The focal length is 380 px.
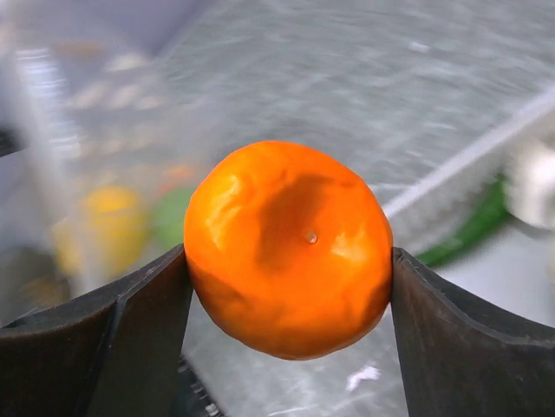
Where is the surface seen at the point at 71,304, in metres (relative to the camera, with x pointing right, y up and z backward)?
(-0.048, -0.023, -0.092)

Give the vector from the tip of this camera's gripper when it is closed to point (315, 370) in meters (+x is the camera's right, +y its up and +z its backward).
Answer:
(0.030, -0.134, -0.203)

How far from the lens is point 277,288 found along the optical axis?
0.387ft

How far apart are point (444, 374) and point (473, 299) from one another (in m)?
0.021

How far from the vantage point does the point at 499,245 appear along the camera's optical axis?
31.7 cm

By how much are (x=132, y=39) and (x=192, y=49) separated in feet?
0.354

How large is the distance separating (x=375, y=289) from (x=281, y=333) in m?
0.033

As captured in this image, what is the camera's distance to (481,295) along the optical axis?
311 millimetres

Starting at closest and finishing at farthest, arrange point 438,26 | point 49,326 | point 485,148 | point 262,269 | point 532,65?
point 49,326
point 262,269
point 485,148
point 532,65
point 438,26

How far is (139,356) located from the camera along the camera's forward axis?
0.093 m

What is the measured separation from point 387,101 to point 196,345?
0.339 m

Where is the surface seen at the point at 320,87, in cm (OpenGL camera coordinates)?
(5.3, 14.7, -45.5)

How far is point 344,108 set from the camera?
43.1 cm

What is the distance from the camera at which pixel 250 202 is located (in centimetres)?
12.1

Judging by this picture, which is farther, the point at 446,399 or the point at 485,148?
the point at 485,148

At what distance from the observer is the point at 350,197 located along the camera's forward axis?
0.428ft

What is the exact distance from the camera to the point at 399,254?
127 millimetres

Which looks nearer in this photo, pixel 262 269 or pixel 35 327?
pixel 35 327

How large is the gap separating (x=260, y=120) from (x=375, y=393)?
330 mm

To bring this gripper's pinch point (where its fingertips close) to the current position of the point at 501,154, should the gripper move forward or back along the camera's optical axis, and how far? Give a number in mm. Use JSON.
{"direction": "forward", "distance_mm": 138}

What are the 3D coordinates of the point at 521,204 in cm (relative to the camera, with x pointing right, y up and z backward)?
(19.9, 0.3, -29.0)

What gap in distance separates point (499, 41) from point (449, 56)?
0.172 ft

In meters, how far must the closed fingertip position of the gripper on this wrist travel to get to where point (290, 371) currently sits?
0.253

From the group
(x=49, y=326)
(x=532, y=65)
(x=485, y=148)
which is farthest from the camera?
(x=532, y=65)

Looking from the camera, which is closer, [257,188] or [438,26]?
[257,188]

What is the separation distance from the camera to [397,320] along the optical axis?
119 millimetres

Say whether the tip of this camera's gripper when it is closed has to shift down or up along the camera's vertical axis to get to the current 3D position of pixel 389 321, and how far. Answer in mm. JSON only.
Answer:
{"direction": "down", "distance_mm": 85}
